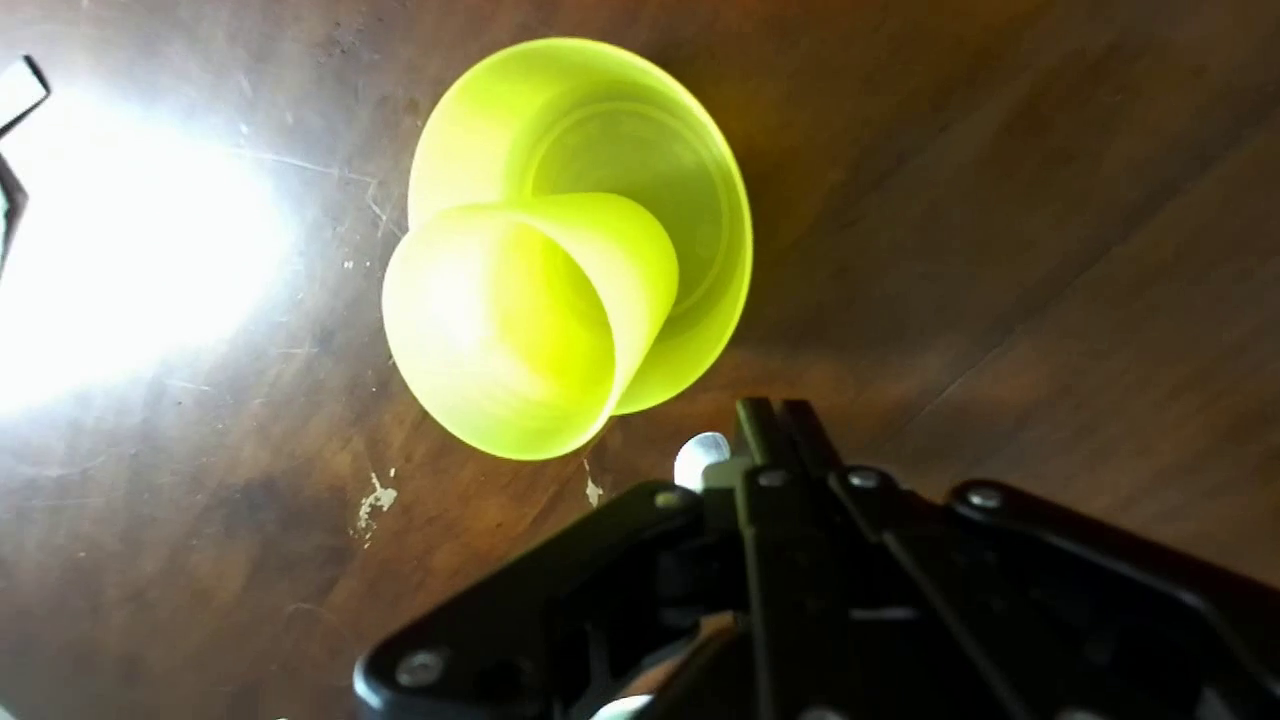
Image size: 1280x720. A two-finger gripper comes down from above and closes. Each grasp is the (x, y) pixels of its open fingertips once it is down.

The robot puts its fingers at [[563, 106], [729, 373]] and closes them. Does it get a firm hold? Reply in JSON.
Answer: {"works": false, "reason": "slips"}

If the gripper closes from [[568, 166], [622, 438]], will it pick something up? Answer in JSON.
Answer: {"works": true}

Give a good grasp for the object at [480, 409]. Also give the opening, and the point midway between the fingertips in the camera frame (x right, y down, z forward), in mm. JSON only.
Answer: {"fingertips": [[463, 188], [621, 427]], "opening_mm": 90, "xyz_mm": [-32, -17, 233]}

